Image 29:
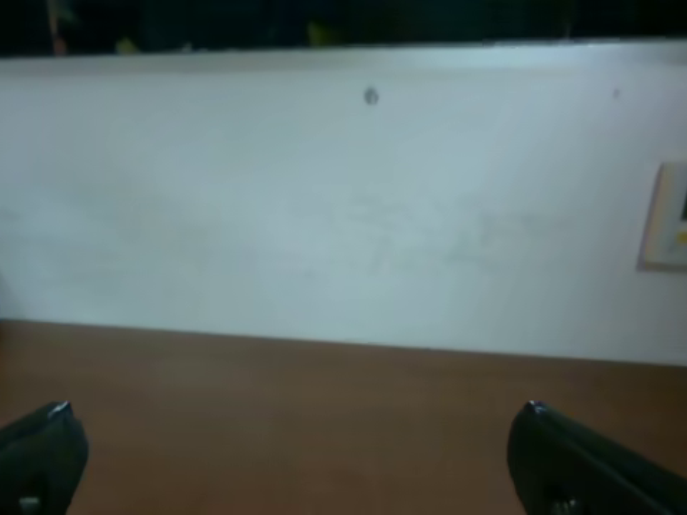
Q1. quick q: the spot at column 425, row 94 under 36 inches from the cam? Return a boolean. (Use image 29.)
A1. True

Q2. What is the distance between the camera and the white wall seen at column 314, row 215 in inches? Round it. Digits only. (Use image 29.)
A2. 25

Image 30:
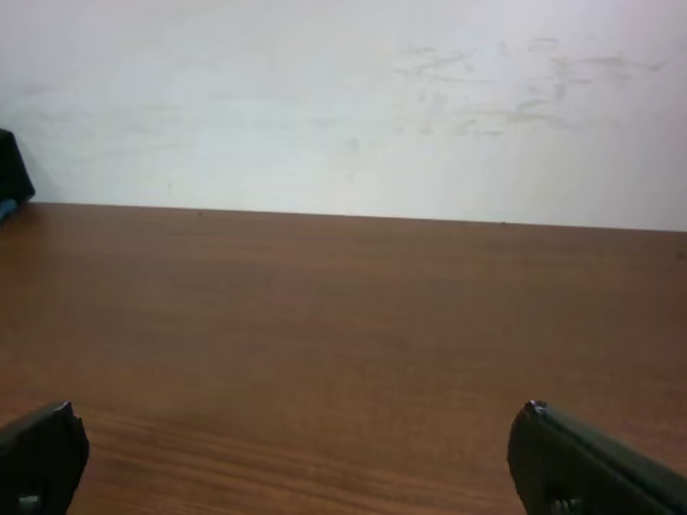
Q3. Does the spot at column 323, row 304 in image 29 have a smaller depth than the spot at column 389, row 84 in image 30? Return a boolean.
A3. False

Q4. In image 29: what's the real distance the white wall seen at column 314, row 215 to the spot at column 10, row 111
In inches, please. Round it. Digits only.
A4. 18

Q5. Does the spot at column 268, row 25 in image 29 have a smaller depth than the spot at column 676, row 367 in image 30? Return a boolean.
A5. False

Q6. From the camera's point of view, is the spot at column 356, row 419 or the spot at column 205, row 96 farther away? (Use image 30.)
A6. spot at column 205, row 96

